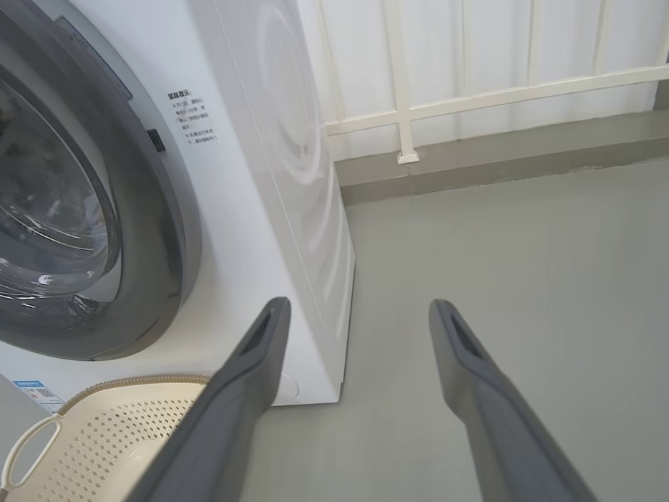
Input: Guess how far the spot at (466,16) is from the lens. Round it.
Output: 0.92 meters.
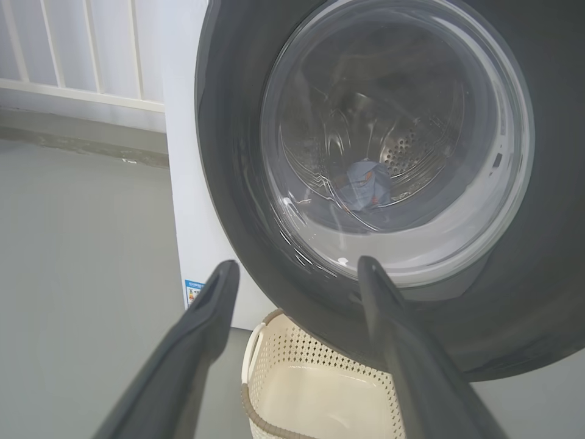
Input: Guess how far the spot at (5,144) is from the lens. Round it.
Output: 1.28 meters.
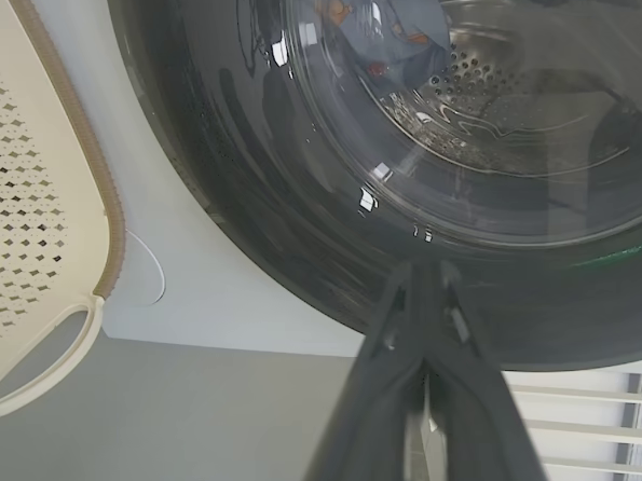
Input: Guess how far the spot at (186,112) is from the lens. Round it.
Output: 0.34 meters.
